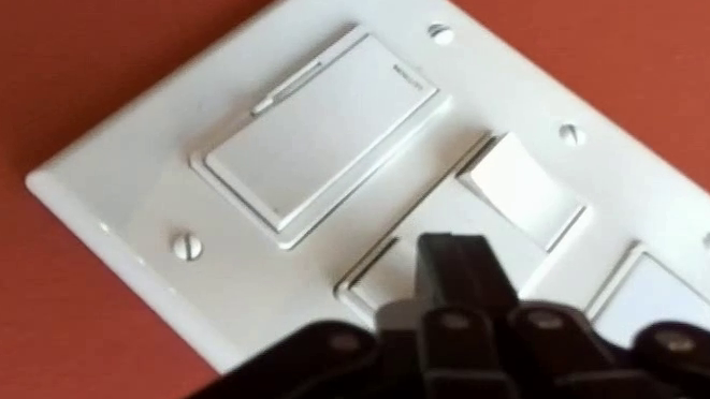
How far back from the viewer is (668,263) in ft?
0.63

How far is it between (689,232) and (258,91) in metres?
0.11

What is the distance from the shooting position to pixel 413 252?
18.1 centimetres

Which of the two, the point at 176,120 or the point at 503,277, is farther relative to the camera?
the point at 176,120

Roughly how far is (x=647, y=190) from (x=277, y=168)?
0.09 m

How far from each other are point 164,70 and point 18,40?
0.129 feet

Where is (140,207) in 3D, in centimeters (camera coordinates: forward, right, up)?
(18.3, -5.1, -0.2)

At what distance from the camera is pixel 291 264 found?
0.589 feet

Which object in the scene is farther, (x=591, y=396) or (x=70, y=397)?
(x=70, y=397)

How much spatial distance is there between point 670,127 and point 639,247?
41mm

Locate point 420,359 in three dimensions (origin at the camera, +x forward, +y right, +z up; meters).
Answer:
(0.122, 0.010, -0.025)

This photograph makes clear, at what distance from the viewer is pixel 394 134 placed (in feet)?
0.64

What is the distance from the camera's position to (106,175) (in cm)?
18.5

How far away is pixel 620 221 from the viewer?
0.19 m

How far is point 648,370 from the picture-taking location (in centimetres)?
11.6

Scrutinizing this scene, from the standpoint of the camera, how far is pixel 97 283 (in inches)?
7.15

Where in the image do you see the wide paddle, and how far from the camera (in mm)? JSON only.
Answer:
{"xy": [320, 133], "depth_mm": 193}

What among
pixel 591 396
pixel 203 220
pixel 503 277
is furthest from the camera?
pixel 203 220
